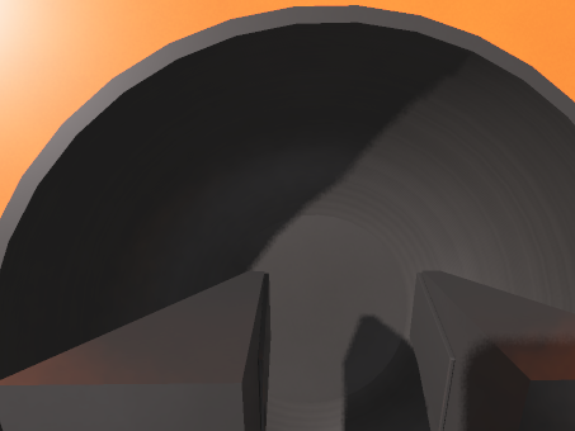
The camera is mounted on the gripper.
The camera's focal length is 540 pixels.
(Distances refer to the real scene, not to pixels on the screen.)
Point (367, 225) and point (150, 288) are 6 centimeters apart.
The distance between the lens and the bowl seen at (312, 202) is 14 centimeters.
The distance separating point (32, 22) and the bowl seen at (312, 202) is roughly 9 centimeters.
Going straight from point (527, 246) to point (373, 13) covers 7 centimeters.
